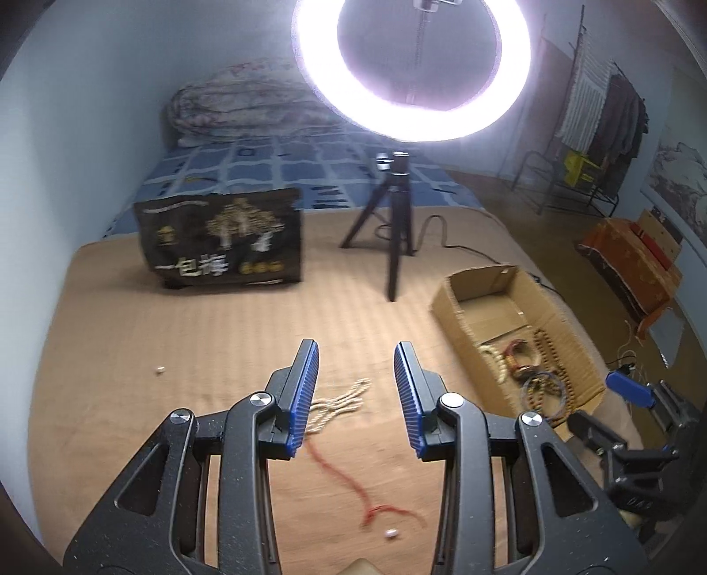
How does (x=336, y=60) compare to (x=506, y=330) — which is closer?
(x=336, y=60)

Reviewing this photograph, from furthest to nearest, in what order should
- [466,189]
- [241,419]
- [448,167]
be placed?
[448,167]
[466,189]
[241,419]

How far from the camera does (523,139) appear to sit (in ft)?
5.543

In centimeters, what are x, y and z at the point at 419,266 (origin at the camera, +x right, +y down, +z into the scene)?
(11.0, -2.1, 45.3)

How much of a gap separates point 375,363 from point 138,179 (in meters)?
0.856

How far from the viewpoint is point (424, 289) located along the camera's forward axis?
16.43 inches

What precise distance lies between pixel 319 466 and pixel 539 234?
1.661 metres

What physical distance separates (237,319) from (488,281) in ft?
1.211

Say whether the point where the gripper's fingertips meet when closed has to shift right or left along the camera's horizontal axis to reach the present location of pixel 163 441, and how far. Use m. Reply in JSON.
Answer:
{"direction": "left", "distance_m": 0.053}

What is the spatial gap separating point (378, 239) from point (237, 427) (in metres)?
0.452

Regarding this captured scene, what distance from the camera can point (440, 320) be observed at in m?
0.354

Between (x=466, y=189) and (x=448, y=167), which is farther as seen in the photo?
(x=448, y=167)

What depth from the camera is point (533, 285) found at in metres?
0.363

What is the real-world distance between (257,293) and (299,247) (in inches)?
3.60

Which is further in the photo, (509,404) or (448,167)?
(448,167)

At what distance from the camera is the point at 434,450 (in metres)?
0.065

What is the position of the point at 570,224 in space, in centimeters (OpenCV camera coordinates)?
(164.1, -41.0, 156.4)

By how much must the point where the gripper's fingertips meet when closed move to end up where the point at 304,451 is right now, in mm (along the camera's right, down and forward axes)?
(-50, 136, 98)

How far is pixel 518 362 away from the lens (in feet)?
1.064

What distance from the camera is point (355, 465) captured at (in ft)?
0.736

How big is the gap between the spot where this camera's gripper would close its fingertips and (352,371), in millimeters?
186

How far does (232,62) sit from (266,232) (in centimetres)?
90.0

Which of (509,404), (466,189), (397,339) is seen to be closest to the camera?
(509,404)

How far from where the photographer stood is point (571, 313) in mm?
424

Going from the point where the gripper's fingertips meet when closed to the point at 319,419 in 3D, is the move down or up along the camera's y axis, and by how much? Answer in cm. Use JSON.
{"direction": "down", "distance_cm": 11.1}

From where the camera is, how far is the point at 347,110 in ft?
0.797

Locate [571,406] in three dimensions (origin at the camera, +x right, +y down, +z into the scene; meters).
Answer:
(0.308, 0.181, 0.262)
